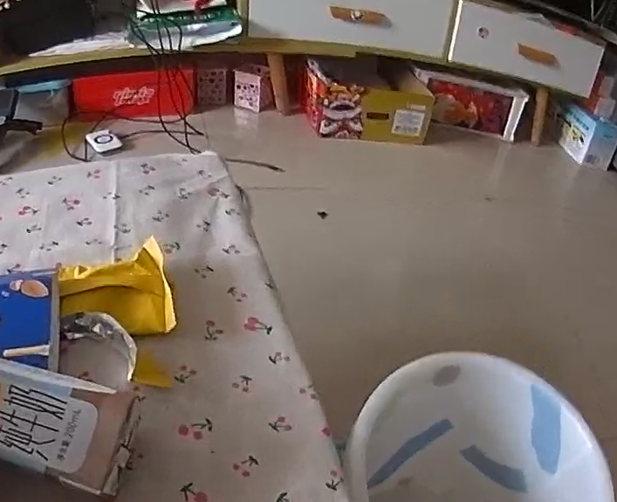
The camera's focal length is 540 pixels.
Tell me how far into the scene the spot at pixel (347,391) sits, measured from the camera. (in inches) 26.7 in.
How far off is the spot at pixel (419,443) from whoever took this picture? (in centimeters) 40.7 cm.
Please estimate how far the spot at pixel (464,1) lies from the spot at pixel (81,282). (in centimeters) 118.3 cm.
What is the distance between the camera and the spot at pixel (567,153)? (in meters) 1.416 m.
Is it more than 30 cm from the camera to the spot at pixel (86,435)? No.
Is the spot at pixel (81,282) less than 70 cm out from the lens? Yes.
